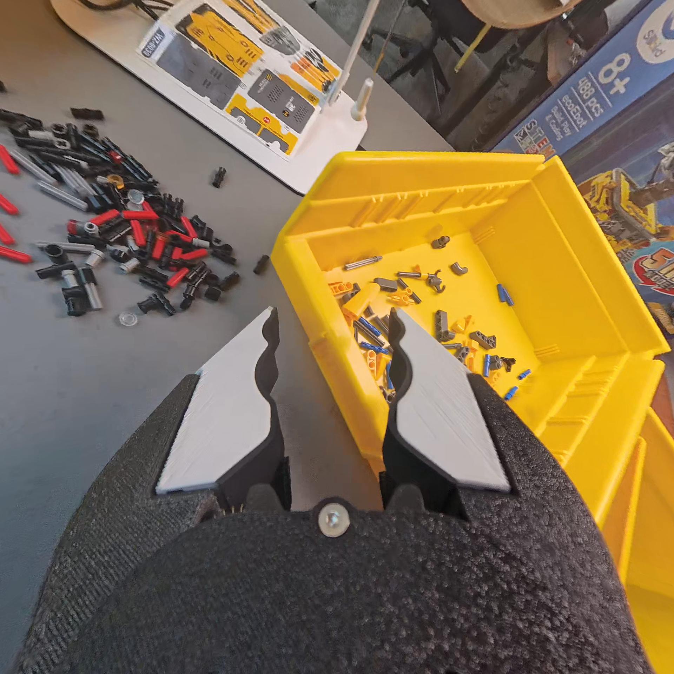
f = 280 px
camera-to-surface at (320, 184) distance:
14 cm.
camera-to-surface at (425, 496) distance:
7 cm.
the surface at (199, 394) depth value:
8 cm.
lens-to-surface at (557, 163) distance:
27 cm.
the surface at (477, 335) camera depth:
28 cm.
